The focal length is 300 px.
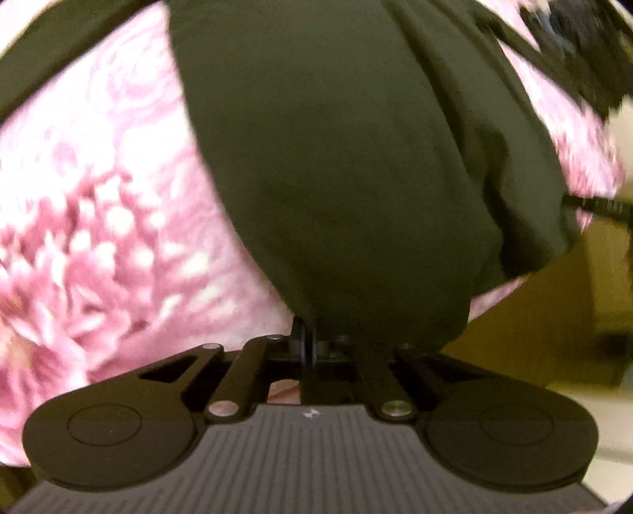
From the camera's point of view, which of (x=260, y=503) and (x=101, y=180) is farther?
(x=101, y=180)

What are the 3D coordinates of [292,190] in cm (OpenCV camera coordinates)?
(-1.1, -3.9, 16.1)

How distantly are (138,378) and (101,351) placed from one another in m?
0.111

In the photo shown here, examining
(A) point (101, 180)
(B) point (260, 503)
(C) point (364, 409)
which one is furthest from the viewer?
(A) point (101, 180)

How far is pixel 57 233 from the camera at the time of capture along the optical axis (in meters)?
0.142

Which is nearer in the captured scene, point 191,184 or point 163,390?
point 163,390

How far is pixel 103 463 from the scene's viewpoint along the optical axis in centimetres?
3.6

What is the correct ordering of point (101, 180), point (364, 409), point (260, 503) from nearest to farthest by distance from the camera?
1. point (260, 503)
2. point (364, 409)
3. point (101, 180)

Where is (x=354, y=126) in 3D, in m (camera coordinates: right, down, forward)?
(0.025, -0.080, 0.163)

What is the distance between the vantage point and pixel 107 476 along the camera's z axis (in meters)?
0.034

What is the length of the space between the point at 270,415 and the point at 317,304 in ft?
0.323

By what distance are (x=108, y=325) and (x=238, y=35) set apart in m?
0.210

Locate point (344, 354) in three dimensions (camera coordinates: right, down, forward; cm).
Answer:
(1.2, 3.4, 10.3)

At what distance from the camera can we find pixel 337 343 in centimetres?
11.0

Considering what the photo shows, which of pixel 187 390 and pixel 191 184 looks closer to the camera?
pixel 187 390

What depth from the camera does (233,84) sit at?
6.38 inches

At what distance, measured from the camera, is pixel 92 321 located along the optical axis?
0.143 meters

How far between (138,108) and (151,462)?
21.1 centimetres

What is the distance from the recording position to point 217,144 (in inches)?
6.47

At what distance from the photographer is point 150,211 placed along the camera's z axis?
15.8cm

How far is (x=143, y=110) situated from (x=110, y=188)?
0.060 m

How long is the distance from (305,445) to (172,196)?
0.515 ft

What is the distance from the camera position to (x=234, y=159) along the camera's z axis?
16.3 centimetres
